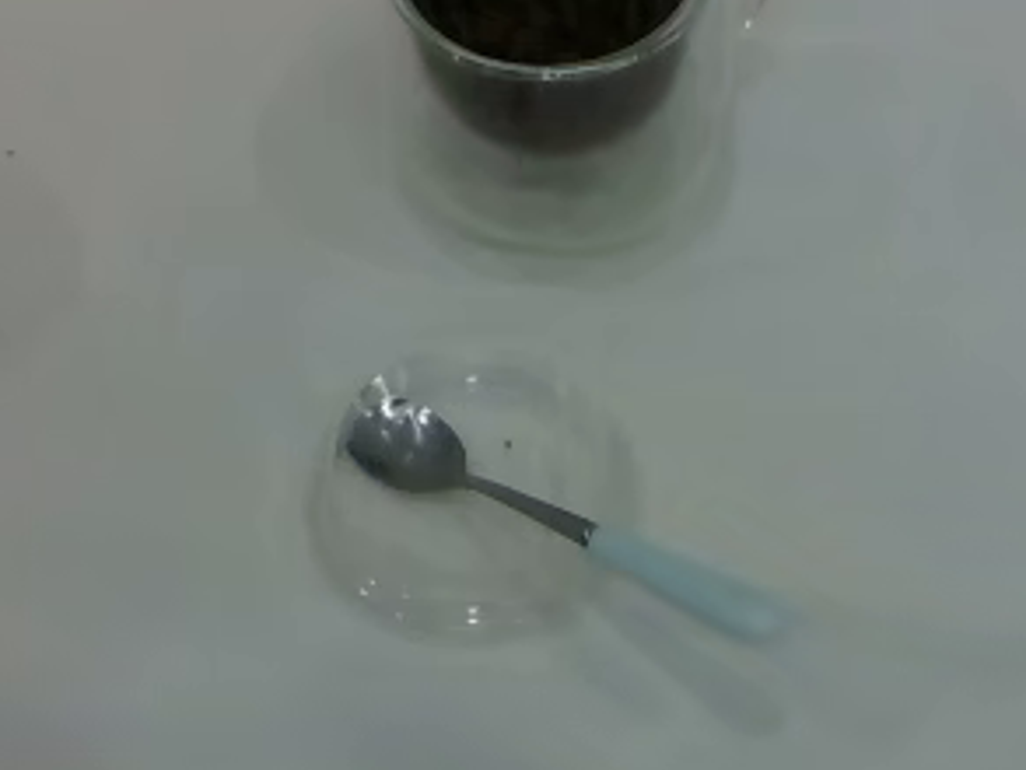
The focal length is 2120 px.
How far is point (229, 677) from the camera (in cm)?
53.8
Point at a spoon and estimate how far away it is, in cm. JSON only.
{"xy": [397, 435], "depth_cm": 57.0}
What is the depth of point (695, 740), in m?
0.529
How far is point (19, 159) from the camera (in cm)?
63.2
